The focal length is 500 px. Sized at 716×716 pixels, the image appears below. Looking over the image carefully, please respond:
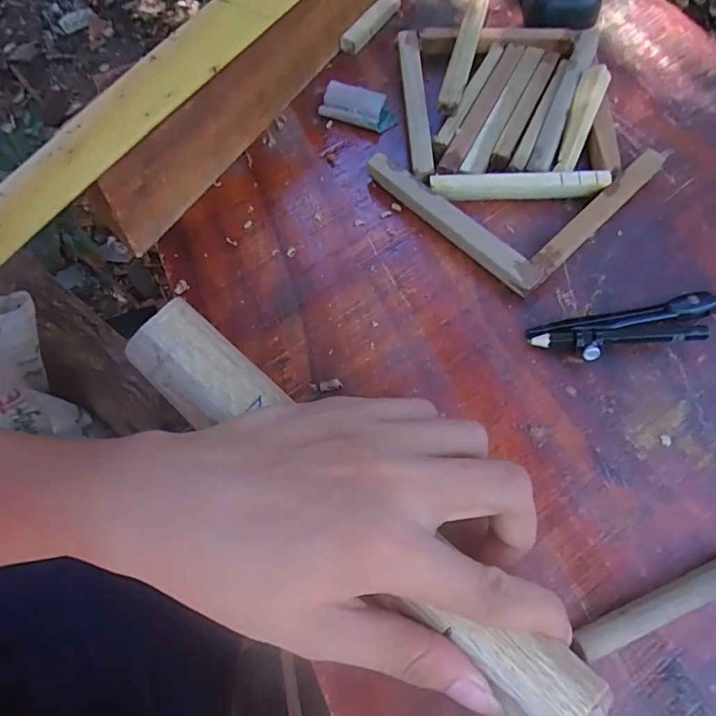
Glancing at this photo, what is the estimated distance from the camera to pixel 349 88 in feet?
1.085

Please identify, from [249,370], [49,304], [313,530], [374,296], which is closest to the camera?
[313,530]

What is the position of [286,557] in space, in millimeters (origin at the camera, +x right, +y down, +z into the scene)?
(-23, 65, 162)

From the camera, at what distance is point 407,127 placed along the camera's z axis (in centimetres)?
32.2

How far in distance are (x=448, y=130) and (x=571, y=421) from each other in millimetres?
187

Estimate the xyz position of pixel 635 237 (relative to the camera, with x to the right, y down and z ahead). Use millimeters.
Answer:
(155, -67, 279)

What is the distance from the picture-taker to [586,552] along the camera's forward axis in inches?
8.39

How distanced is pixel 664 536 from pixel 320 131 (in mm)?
297

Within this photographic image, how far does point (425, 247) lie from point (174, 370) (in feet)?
0.493

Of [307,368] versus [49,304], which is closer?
[307,368]

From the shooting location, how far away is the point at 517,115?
0.311 metres

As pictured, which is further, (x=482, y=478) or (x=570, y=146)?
(x=570, y=146)

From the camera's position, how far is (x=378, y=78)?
34.7cm

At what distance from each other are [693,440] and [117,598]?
43.8cm

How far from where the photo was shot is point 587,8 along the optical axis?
1.178 ft

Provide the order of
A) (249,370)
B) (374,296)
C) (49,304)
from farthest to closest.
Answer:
1. (49,304)
2. (374,296)
3. (249,370)

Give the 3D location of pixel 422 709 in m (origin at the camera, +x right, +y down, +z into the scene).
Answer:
(0.025, 0.135, 0.192)

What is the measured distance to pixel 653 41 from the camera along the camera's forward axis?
1.179ft

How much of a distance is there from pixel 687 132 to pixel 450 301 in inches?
7.99

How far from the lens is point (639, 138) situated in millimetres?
317

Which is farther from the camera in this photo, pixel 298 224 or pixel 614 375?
pixel 298 224

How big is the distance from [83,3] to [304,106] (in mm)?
2367

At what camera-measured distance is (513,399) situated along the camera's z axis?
9.54 inches
